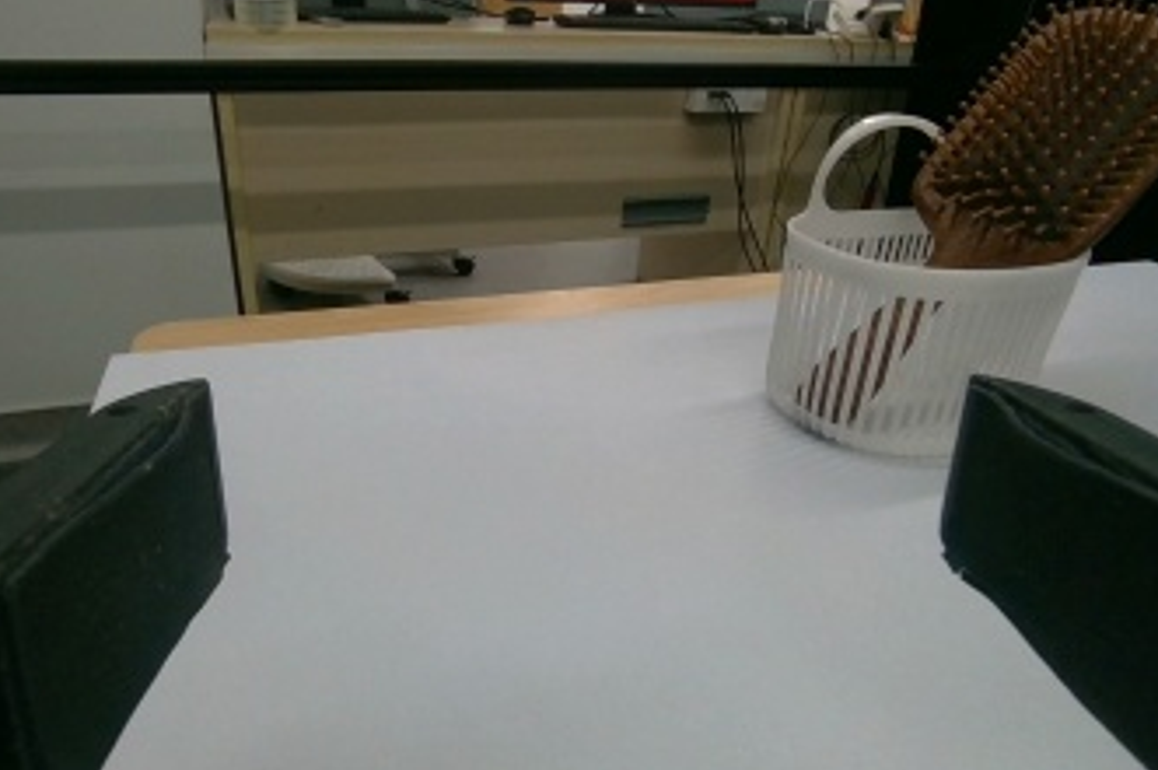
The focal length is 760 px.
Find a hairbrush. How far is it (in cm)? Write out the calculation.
Pixel: (1110, 85)
Edges: (994, 70), (1135, 200)
Span in the image = √((1135 - 994)² + (200 - 70)²) = 192 px
Real span ≈ 8.3 cm
Depth = focal length · real span / span in the image = 760 · 8.3 / 192 = 32.9 cm
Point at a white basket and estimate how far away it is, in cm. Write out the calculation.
Pixel: (890, 327)
Edges: (788, 234), (1039, 365)
Span in the image = √((1039 - 788)² + (365 - 234)²) = 283 px
Real span ≈ 12.6 cm
Depth = focal length · real span / span in the image = 760 · 12.6 / 283 = 33.8 cm
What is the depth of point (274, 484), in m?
0.319
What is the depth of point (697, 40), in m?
1.473
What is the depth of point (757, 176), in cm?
167.5
